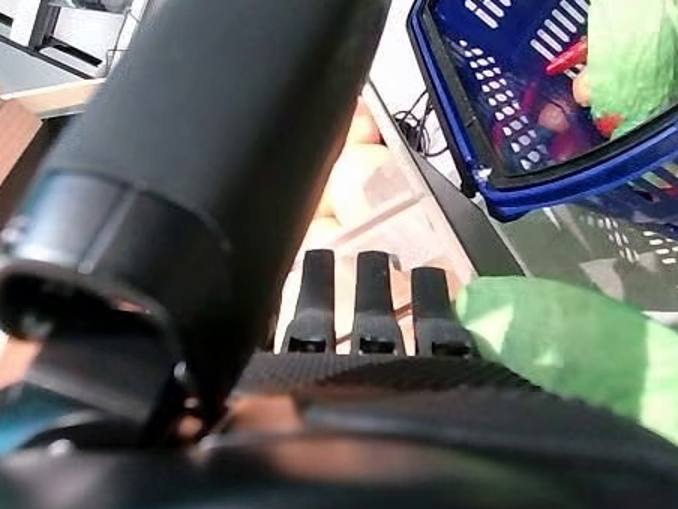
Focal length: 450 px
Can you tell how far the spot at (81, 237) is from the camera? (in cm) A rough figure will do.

roughly 5 cm

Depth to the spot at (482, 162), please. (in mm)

roughly 402 mm

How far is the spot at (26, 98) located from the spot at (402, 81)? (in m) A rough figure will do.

roughly 0.87 m

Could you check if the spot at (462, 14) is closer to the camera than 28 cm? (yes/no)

no

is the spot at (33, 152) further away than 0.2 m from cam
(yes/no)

yes

